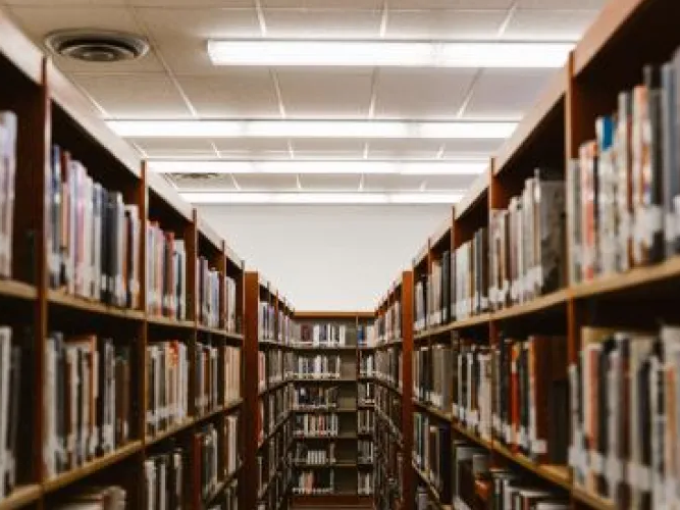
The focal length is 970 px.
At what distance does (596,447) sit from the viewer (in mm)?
1836

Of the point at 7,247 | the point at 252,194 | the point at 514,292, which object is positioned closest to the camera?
the point at 7,247

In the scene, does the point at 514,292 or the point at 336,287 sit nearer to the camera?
the point at 514,292

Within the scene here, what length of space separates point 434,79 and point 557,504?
4648 mm

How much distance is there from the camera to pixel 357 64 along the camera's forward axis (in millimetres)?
6292

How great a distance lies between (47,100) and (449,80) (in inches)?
193

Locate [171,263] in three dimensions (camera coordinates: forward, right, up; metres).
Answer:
(3.65, -0.64, -0.03)

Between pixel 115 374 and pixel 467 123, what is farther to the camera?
pixel 467 123

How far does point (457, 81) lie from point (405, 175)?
134 inches

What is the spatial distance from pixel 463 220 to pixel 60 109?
231 centimetres

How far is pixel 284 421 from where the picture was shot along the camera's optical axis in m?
9.61

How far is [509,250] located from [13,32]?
5.04 ft

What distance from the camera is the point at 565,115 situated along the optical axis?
2.24 metres

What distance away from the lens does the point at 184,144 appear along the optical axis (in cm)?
857

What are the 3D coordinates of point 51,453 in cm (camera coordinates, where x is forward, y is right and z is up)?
(208, -62, -43)

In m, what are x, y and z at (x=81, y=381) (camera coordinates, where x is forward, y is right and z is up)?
(2.36, -0.63, -0.31)

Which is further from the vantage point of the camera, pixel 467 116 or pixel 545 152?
pixel 467 116

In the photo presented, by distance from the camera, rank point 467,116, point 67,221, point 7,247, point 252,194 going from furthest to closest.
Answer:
point 252,194 > point 467,116 > point 67,221 > point 7,247

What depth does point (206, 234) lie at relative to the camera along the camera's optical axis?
4572mm

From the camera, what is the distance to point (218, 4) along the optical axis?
5358 millimetres

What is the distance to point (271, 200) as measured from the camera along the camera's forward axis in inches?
456

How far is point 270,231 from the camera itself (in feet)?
39.0

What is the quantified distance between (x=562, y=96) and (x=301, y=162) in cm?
729
